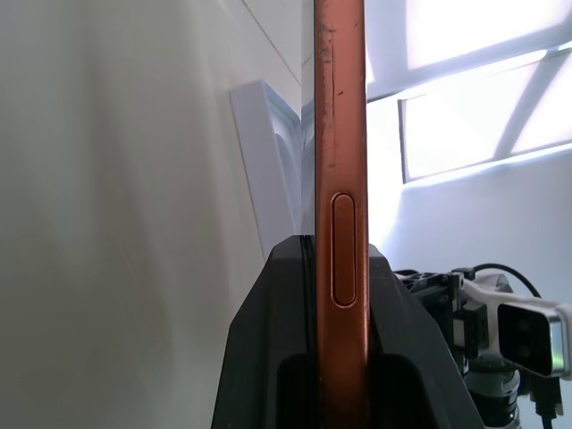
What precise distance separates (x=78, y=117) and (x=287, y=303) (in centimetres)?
11.4

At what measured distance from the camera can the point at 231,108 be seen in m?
0.277

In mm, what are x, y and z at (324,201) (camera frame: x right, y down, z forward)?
(7, -3, 61)

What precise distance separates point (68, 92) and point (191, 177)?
7.9 cm

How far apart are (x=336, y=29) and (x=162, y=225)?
12.5cm

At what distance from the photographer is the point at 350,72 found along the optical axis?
6.3cm

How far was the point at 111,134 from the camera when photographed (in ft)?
0.476

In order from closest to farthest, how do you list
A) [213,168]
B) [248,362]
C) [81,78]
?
[248,362] < [81,78] < [213,168]

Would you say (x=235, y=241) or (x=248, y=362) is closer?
(x=248, y=362)

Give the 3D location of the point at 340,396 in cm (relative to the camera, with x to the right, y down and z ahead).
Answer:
(0.9, 3.0, 5.8)

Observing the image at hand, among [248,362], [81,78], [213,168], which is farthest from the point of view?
[213,168]

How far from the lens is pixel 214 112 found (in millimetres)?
246

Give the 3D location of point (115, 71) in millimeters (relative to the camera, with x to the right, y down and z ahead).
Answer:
(-77, -65, 157)

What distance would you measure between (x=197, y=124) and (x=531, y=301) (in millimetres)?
249

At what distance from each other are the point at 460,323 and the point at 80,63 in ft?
0.887

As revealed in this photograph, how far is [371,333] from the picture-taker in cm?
6.3

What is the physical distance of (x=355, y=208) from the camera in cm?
6.1

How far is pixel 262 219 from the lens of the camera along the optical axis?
27.2cm

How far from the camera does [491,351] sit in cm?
24.6

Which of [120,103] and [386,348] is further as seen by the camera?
[120,103]

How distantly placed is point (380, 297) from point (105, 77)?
147mm

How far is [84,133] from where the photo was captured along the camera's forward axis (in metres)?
0.131

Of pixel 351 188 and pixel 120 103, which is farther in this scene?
pixel 120 103
